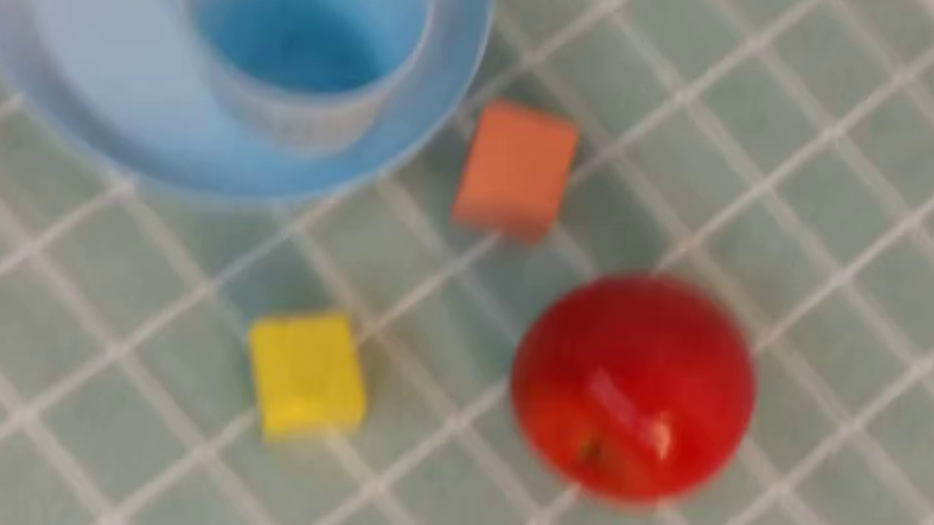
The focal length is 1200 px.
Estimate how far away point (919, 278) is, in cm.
49.0
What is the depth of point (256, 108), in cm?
42.1
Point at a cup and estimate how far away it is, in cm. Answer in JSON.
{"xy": [308, 6], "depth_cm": 46.1}
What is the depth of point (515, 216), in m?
0.455
